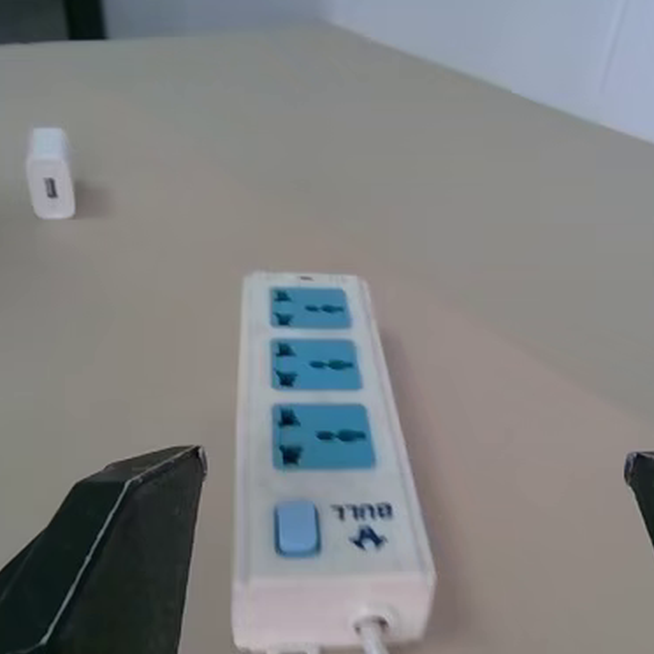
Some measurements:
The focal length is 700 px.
> how long is the small white charger actually, not in the image
In millimetres, please.
Roughly 54 mm
> Could you tell me whether the small white charger would fit into a gap 10 mm wide? (yes/no)
No
> Can I get the width of the power strip, in millimetres?
Roughly 55 mm
> For this photo, is the small white charger or the power strip closer to the camera?
The power strip
